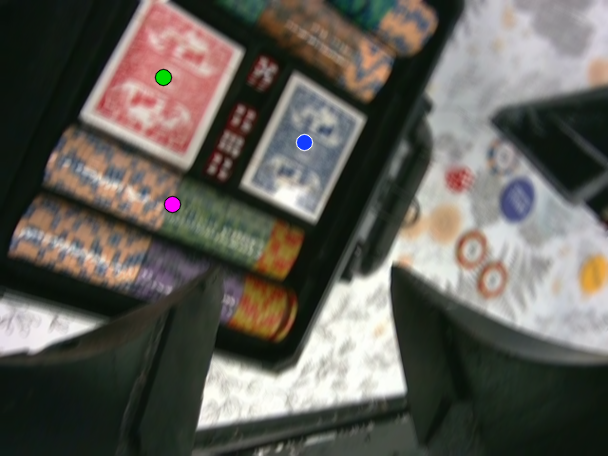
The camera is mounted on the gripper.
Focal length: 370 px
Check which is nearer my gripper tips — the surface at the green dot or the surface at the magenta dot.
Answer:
The surface at the magenta dot.
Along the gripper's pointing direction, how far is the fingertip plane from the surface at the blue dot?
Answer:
145 mm.
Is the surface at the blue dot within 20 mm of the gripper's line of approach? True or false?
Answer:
False.
